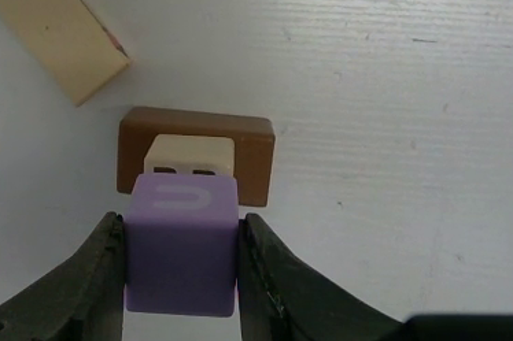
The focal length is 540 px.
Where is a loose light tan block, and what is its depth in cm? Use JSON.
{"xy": [58, 22], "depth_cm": 21.3}
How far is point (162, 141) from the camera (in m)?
0.193
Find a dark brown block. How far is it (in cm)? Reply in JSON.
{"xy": [254, 158], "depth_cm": 20.4}
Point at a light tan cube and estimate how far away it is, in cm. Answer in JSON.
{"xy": [195, 152], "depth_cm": 18.3}
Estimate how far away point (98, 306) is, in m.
0.092
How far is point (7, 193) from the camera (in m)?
0.249
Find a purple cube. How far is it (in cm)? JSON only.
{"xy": [183, 248], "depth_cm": 13.3}
